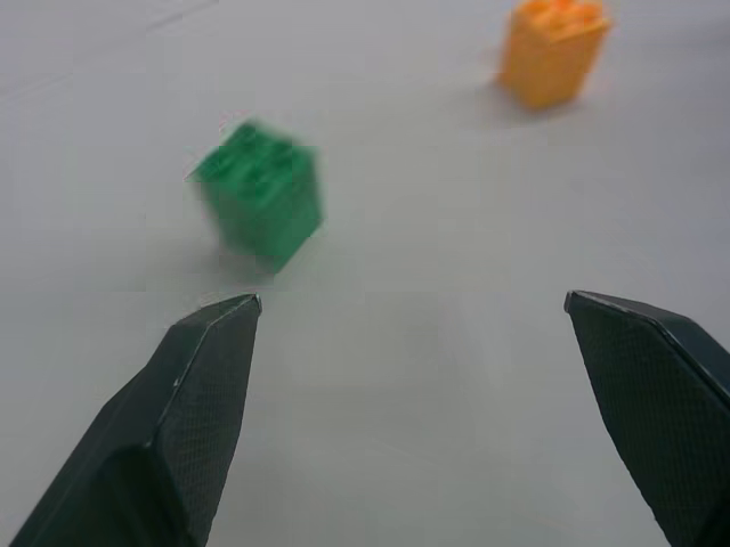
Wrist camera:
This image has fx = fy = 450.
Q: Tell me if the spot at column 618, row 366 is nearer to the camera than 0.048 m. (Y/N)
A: N.
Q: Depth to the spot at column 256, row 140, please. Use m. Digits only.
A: 0.151
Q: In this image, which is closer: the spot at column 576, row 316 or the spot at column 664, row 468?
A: spot at column 664, row 468
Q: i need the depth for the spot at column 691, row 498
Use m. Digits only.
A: 0.064
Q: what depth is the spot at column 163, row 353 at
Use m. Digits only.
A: 0.068
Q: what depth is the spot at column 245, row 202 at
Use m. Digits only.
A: 0.139
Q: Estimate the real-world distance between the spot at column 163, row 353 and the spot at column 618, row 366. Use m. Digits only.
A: 0.078
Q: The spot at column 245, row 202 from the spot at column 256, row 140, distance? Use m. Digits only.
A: 0.026
